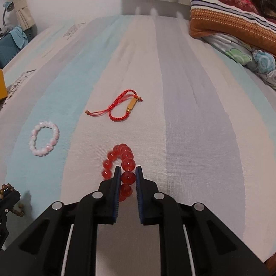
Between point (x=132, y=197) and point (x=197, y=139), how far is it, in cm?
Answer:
Looks like 13.8 centimetres.
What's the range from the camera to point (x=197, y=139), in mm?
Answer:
204 millimetres.
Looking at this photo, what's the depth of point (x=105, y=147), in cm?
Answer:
That's 19.0 centimetres.
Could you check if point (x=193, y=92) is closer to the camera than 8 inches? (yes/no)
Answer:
No.
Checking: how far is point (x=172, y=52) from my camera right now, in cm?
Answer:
About 37.9 centimetres.
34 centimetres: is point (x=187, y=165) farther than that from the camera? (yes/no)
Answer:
No.
